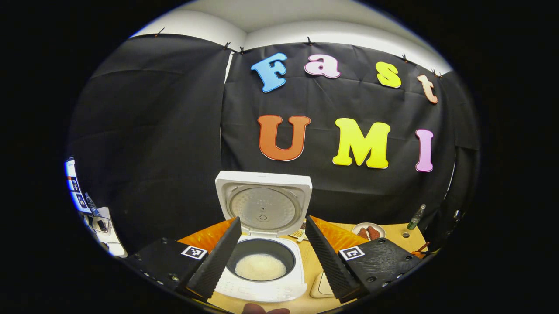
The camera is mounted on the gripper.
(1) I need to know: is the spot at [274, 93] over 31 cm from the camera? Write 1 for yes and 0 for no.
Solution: 1
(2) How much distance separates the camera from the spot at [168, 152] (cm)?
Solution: It's about 57.5 cm away.
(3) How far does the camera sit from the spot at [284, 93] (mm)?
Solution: 761 mm.
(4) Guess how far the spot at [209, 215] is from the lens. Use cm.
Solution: About 80.2 cm from the camera.
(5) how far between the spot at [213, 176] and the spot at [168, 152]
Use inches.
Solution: It comes to 13.8 in.
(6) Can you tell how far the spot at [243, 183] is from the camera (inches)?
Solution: Somewhere near 11.9 in.
